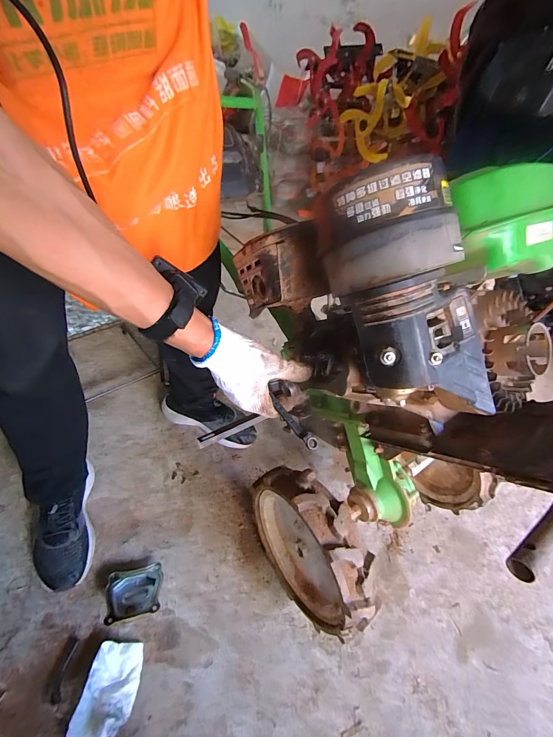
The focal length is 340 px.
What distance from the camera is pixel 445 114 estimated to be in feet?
4.988

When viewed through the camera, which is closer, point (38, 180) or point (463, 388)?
point (38, 180)

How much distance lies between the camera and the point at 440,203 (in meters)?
0.298

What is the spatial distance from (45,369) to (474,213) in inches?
25.17

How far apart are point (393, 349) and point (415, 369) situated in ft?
0.089

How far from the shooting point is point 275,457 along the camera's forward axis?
1.009 m

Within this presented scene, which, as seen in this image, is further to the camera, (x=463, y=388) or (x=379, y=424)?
(x=379, y=424)

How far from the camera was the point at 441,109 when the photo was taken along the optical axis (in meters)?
1.533

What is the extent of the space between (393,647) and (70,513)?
766mm

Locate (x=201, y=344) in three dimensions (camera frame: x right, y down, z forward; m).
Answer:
(-0.085, -0.027, 0.381)

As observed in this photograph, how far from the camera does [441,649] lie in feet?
2.415

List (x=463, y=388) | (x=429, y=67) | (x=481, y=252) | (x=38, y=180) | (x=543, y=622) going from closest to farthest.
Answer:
(x=38, y=180) → (x=463, y=388) → (x=481, y=252) → (x=543, y=622) → (x=429, y=67)

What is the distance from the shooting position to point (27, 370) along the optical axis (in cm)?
52.9

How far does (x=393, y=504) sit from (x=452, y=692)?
1.268ft

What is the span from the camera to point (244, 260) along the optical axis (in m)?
0.459

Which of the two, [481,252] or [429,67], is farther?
[429,67]

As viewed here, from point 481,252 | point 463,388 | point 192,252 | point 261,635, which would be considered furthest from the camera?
point 261,635

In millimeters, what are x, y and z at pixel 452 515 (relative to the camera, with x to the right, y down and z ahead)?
(498, 418, 951)

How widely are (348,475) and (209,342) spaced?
0.767 metres

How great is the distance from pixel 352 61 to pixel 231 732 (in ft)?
9.325

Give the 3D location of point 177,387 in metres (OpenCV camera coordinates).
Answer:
(-0.294, 0.056, 1.002)

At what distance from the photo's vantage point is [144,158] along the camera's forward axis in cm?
44.2

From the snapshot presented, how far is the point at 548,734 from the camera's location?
667 millimetres
